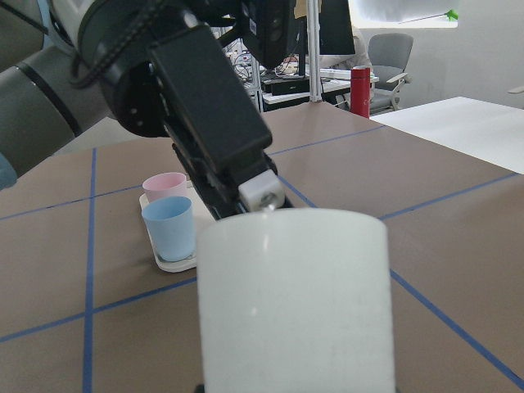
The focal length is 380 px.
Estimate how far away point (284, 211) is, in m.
0.136
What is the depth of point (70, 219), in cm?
76.7
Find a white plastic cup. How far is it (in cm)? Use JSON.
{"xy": [295, 295], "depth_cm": 12.8}
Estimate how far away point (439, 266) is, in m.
0.522
